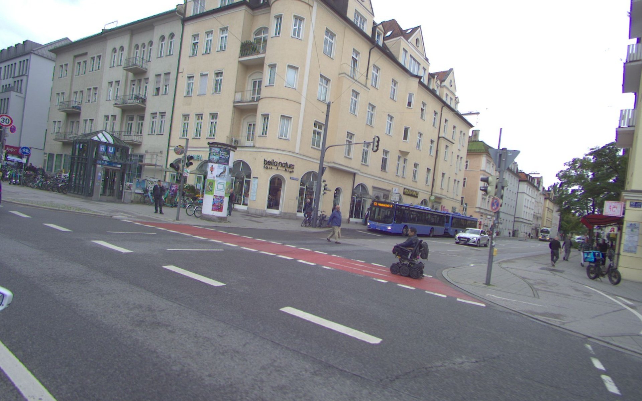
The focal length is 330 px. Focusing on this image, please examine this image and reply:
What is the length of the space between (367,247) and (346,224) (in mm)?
15141

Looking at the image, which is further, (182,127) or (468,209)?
(468,209)

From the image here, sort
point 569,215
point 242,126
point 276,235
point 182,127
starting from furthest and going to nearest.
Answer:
1. point 569,215
2. point 182,127
3. point 242,126
4. point 276,235

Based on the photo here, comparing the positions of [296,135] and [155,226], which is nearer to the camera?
[155,226]

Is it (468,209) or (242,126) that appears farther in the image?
(468,209)

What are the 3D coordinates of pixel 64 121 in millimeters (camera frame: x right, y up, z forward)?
(-35751, 11744, 45627)

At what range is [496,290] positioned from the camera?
29.2 feet

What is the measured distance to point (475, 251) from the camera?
74.0 feet

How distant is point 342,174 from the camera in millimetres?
30903

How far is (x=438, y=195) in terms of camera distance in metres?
46.3

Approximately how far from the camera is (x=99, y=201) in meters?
19.7

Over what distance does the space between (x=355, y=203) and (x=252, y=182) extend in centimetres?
1152

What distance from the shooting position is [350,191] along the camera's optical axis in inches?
1264

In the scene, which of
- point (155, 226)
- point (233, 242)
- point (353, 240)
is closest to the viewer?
point (233, 242)

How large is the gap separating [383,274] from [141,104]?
1395 inches

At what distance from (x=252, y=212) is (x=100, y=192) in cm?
996

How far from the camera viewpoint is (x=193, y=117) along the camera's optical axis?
31.2 metres

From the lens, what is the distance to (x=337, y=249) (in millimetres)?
13273

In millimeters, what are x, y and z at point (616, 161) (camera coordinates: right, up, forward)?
(35627, 5548, 39996)

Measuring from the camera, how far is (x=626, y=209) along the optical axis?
15.1 m

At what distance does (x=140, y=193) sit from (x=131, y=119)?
70.9 ft

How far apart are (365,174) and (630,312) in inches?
1039

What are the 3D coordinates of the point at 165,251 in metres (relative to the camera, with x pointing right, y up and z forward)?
(-3.81, -0.98, 8.00)
